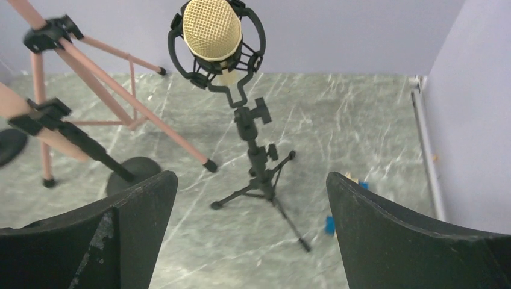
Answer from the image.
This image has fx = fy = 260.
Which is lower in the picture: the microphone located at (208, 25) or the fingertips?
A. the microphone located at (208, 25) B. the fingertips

B. the fingertips

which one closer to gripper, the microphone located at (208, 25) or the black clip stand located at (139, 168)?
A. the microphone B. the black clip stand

A. the microphone

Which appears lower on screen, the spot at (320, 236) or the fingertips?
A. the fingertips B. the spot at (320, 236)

B. the spot at (320, 236)

